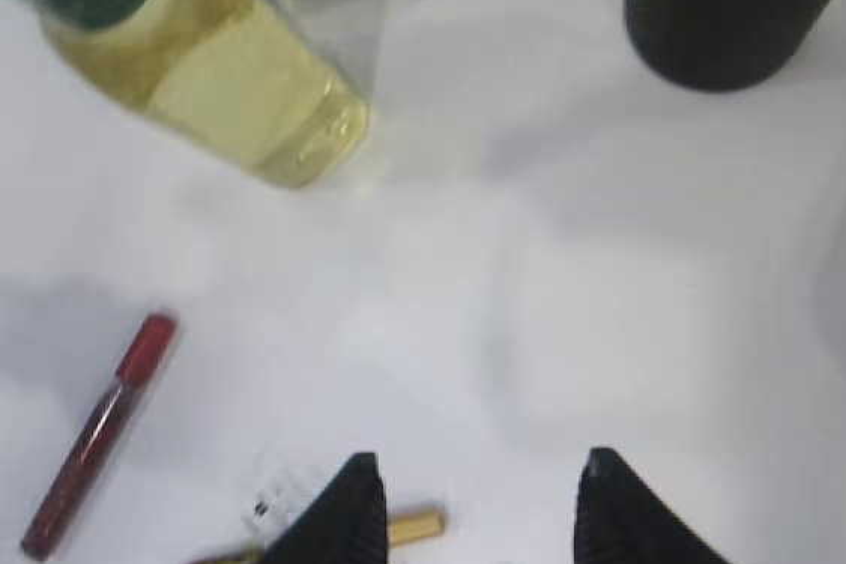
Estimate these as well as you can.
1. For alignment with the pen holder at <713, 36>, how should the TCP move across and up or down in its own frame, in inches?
3.5 to the right, 2.1 up
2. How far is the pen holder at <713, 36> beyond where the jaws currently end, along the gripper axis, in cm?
18.6
